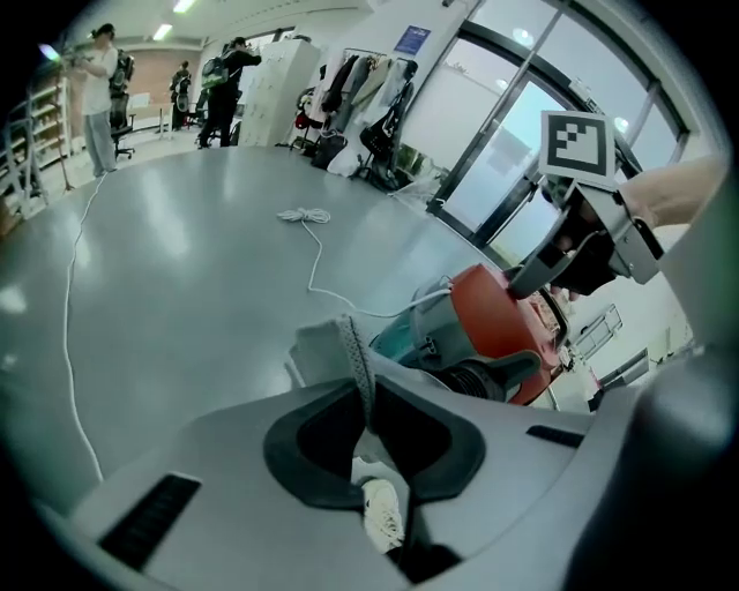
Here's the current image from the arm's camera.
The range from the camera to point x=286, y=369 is 0.42m.
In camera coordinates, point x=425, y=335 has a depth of 0.23m.
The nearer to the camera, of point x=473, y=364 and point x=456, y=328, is point x=473, y=364.
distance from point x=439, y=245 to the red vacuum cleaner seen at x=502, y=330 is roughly 1.61m
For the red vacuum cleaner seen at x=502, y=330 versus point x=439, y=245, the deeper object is point x=439, y=245.
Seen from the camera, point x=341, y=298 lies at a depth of 0.66m.
